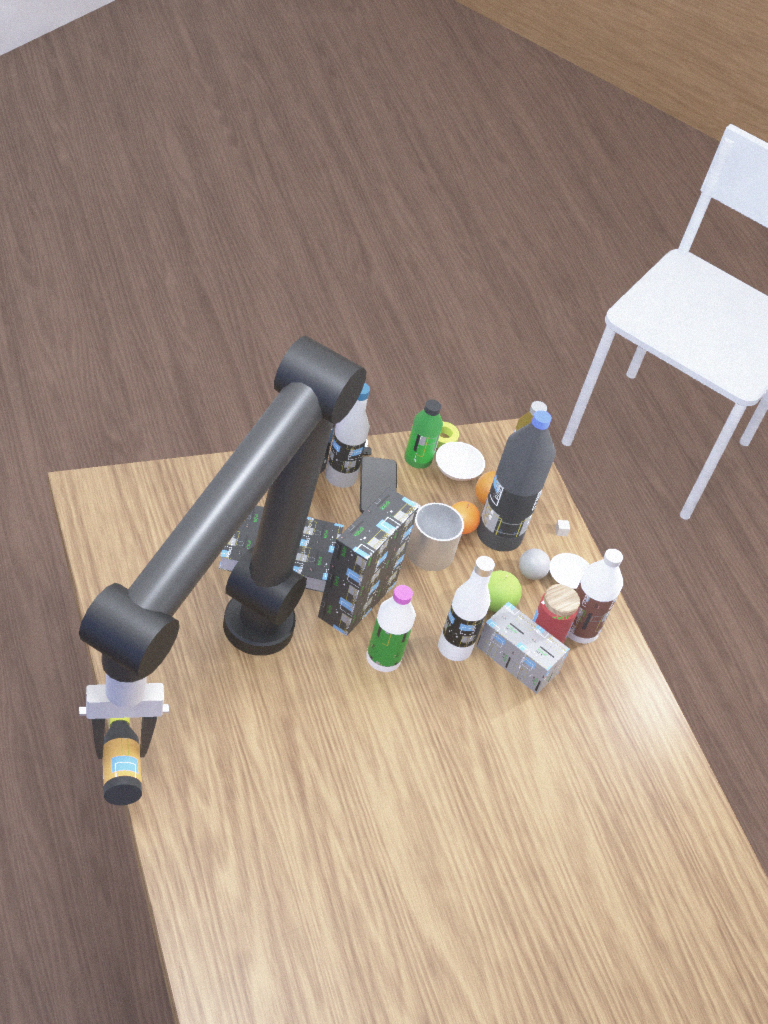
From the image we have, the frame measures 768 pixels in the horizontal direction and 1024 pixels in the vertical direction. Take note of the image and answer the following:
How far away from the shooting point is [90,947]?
9.376 ft

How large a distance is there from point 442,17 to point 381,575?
11.499 ft

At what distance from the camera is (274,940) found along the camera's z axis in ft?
6.949

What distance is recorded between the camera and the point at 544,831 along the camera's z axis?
2317mm

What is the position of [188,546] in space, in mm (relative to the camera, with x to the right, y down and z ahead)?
(-264, 47, 1977)

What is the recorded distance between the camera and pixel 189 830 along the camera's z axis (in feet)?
7.245

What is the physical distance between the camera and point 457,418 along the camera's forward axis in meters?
4.015

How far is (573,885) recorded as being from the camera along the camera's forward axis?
7.425 feet

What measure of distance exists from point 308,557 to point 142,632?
0.661 meters

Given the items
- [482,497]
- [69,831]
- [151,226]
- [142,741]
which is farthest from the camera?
[151,226]

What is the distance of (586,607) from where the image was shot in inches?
98.90

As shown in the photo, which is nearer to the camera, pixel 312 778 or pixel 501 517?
pixel 312 778

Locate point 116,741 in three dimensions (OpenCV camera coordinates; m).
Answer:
(-0.396, 0.340, 2.164)

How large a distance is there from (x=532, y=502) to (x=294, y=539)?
517 millimetres

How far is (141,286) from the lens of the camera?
4137 millimetres

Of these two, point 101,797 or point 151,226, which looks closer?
point 101,797

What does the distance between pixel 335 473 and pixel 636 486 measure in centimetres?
148.5
